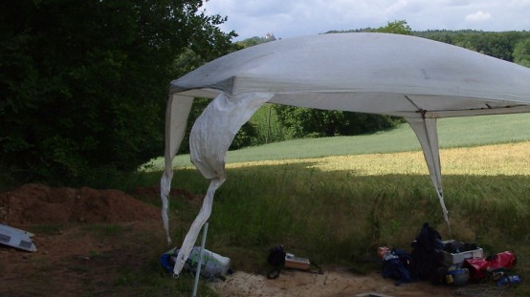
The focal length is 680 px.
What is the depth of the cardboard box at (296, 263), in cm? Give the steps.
Opposite edges: (285, 260), (310, 264)
True span ≈ 31.1 cm
Span in pixels = √((310 − 285)² + (264 − 260)²) = 25 px
Depth = focal length × true span ÷ span in pixels = 680 × 31.1 ÷ 25 = 845.9 cm
